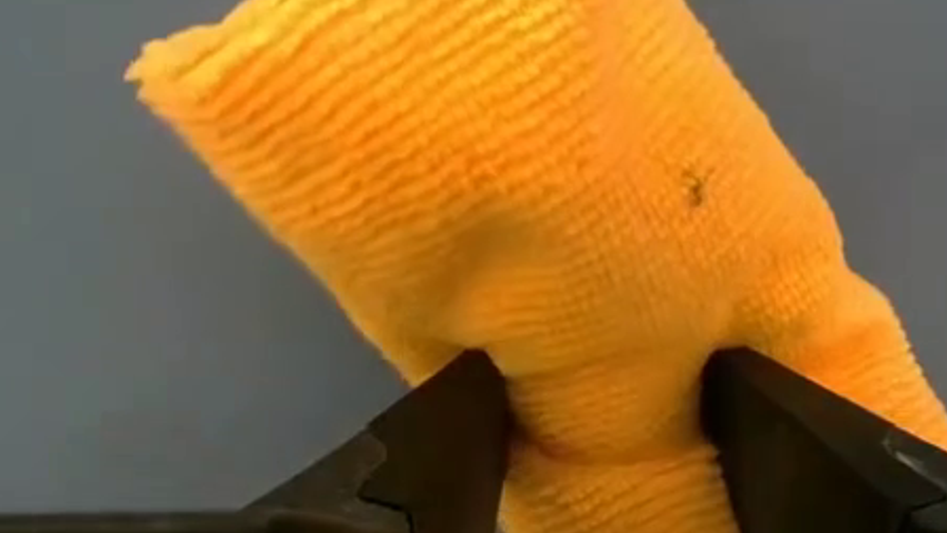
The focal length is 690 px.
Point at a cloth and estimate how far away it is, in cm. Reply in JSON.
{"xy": [461, 104], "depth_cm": 8.1}
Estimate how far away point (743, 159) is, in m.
0.093
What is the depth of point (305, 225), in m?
0.085
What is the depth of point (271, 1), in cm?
7.7
